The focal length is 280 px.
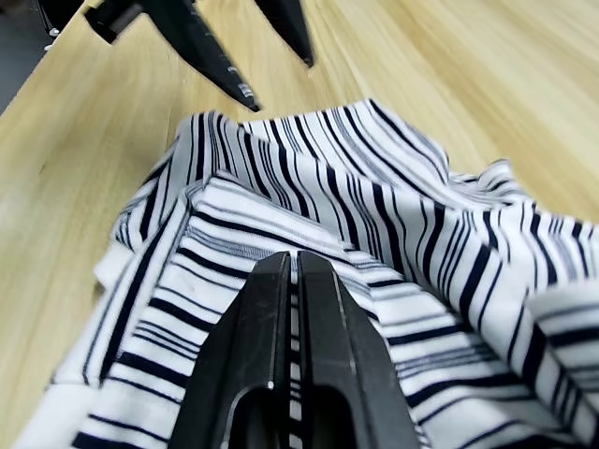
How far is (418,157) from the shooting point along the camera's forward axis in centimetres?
16.7

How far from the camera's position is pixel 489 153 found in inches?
7.69

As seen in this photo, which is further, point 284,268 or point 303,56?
point 303,56

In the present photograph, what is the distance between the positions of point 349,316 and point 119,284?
9.7cm

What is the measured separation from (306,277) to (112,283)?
8.7 centimetres

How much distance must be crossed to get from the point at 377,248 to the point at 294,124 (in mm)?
105

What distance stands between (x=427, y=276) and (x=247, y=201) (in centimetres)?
8.5

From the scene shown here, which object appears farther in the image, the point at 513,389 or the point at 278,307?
the point at 513,389

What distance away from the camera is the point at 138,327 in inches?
3.95

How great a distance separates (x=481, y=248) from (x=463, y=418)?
0.203ft

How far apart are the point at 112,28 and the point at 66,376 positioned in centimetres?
16.1

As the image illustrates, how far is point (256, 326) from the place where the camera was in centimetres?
6.2

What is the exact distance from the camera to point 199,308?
0.345 feet

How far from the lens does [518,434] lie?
92 mm

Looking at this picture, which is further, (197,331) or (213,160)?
(213,160)

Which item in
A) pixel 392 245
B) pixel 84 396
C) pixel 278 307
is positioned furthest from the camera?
pixel 392 245

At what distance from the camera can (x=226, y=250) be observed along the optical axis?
0.118 m

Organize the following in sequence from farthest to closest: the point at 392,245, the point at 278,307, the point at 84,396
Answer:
the point at 392,245 → the point at 84,396 → the point at 278,307

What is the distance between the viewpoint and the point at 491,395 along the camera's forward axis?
3.77 inches

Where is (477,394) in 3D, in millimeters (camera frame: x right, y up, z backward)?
(60, -52, -96)

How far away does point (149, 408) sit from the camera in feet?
0.287

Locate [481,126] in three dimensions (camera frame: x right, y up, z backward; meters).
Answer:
(0.139, 0.087, -0.217)

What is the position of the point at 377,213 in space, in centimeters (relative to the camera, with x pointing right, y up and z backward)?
(3.7, 1.3, -13.2)
